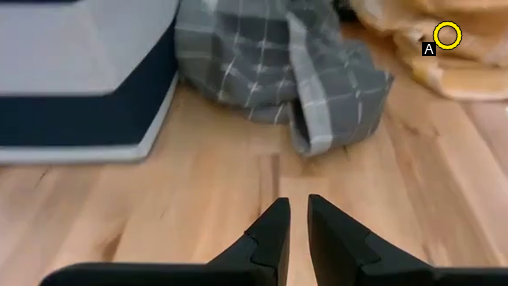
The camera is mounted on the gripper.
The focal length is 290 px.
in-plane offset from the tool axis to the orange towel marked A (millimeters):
224 right, 85 up
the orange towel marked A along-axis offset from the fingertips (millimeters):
321
